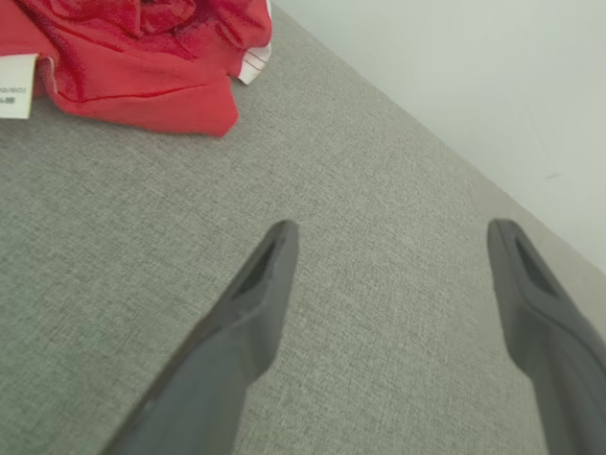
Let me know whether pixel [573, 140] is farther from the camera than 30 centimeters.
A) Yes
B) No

A) Yes

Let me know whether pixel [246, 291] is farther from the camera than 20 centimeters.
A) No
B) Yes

A) No

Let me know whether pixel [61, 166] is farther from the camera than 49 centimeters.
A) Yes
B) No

B) No

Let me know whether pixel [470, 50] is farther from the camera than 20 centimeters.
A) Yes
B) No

A) Yes

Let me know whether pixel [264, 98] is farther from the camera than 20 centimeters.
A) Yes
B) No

A) Yes

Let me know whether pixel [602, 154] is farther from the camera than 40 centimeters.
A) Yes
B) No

A) Yes

